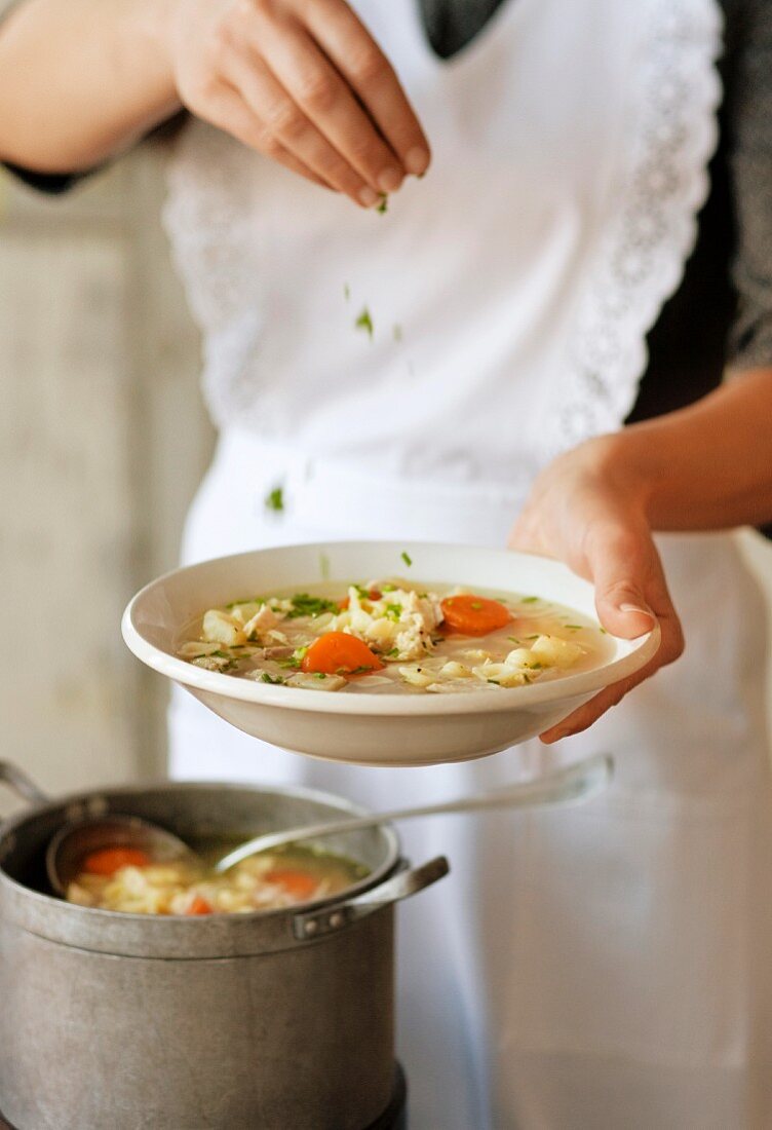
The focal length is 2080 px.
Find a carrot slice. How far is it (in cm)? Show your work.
Pixel: (340, 655)
Endpoints: (305, 654), (379, 660)
Apparent size = √((379 − 305)² + (660 − 654)²) = 74 px
Actual size ≈ 3.2 cm
Distance from the camera = focal length × actual size ÷ apparent size = 2080 × 3.2 ÷ 74 = 89.9 cm
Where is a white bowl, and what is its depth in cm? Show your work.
Pixel: (371, 713)
Endpoints: (122, 628), (632, 673)
Apparent size = √((632 − 122)² + (673 − 628)²) = 512 px
Actual size ≈ 20.3 cm
Distance from the camera = focal length × actual size ÷ apparent size = 2080 × 20.3 ÷ 512 = 82.5 cm
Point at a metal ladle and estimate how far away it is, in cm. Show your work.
Pixel: (178, 849)
Endpoints: (46, 858), (606, 781)
Apparent size = √((606 − 46)² + (858 − 781)²) = 565 px
Actual size ≈ 30.1 cm
Distance from the camera = focal length × actual size ÷ apparent size = 2080 × 30.1 ÷ 565 = 110.8 cm
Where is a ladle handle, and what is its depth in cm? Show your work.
Pixel: (499, 798)
Endpoints: (215, 869), (611, 775)
Apparent size = √((611 − 215)² + (869 − 775)²) = 407 px
Actual size ≈ 22.3 cm
Distance from the camera = focal length × actual size ÷ apparent size = 2080 × 22.3 ÷ 407 = 114.0 cm
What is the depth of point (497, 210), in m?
1.21
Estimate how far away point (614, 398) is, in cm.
120.2
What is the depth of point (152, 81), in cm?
112.4
